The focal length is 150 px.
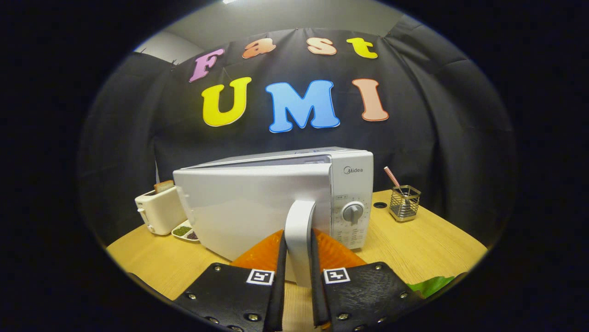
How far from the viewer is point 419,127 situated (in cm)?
56.1

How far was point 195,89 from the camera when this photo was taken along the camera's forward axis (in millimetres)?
637

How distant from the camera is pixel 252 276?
0.201 ft

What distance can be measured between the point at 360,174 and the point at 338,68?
742mm

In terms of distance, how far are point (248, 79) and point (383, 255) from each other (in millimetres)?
985

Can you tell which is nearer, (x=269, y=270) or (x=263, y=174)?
(x=269, y=270)

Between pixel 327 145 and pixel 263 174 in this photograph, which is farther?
pixel 327 145

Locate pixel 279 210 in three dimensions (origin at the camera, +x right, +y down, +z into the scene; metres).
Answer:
(-0.020, 0.044, 0.144)

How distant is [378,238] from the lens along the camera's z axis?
1.021ft

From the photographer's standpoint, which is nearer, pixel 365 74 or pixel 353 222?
pixel 353 222

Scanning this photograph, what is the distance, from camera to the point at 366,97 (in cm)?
60.9

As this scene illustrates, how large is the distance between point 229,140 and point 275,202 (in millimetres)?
669

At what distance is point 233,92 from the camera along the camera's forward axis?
647 mm

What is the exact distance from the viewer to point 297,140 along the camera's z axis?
670 mm

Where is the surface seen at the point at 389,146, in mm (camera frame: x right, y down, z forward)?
(442, -143, 631)

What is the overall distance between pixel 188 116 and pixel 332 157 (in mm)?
906

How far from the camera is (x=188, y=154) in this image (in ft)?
2.287
